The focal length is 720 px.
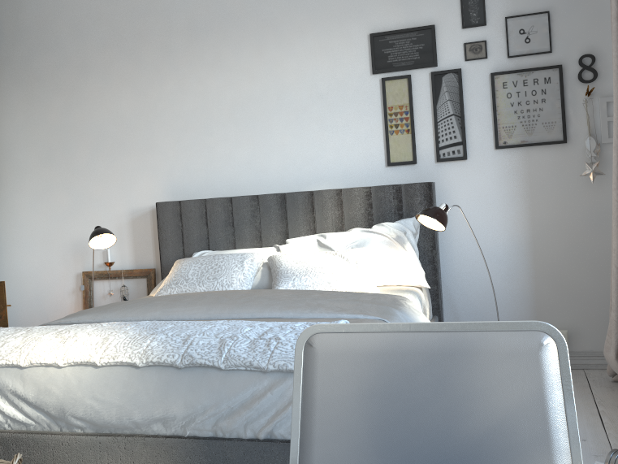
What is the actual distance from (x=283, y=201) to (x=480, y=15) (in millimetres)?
1489

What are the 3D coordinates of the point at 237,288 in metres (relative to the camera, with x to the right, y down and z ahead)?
(-0.35, 0.27, 3.49)

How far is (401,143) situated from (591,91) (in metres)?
1.02

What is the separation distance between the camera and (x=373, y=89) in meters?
4.13

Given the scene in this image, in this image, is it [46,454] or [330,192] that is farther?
[330,192]

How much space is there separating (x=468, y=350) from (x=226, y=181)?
11.2ft

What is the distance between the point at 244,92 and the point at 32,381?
250cm

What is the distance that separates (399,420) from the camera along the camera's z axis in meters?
1.12

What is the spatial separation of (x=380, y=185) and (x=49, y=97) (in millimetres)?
2341

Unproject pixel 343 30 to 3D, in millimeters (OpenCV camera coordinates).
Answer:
(197, -1167, 4155)

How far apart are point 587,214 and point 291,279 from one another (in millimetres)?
1643

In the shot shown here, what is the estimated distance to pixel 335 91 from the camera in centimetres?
419

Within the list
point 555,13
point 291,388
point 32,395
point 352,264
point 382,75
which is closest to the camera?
point 291,388

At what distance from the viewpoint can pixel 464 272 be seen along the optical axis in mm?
4059

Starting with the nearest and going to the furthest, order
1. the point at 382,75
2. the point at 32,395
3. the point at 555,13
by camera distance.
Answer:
1. the point at 32,395
2. the point at 555,13
3. the point at 382,75

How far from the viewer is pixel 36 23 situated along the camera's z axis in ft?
15.5

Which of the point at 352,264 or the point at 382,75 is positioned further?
the point at 382,75

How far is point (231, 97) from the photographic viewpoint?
4.37 m

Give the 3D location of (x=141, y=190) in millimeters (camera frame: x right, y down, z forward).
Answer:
(-1073, -266, 4579)

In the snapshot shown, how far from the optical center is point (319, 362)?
1174 millimetres

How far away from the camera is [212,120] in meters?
4.42

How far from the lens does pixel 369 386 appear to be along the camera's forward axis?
114cm

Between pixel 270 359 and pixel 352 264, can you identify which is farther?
pixel 352 264
